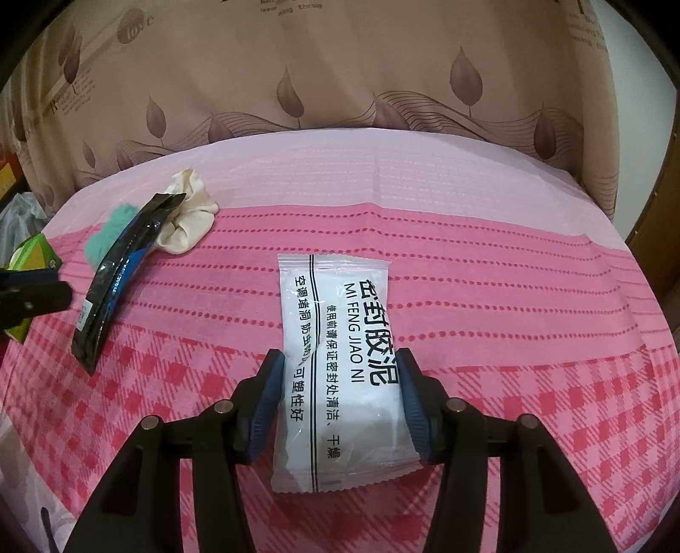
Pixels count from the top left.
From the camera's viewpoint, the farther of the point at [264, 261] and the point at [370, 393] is the point at [264, 261].
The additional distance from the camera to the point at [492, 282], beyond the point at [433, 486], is 64 millimeters.
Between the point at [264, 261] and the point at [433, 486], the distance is 156 millimeters.
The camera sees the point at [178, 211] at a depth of 182 millimeters.
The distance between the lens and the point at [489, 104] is 263 millimeters.
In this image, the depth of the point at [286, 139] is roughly 312 millimeters.
